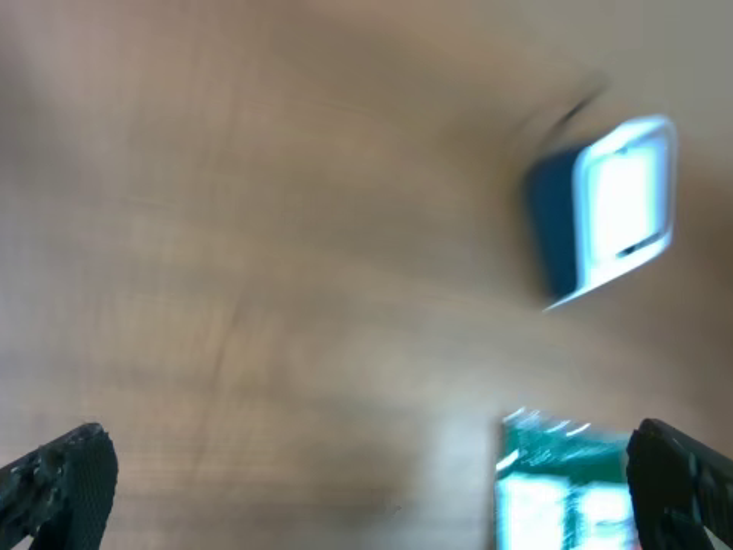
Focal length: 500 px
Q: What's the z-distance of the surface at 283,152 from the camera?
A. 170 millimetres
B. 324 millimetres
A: B
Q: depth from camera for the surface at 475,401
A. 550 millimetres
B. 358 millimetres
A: B
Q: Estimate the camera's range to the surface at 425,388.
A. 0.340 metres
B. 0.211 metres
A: A
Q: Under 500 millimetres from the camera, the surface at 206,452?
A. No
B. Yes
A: B
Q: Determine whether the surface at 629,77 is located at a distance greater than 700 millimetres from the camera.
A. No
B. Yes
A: A
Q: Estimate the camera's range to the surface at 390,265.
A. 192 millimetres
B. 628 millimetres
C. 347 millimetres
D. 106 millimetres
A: C
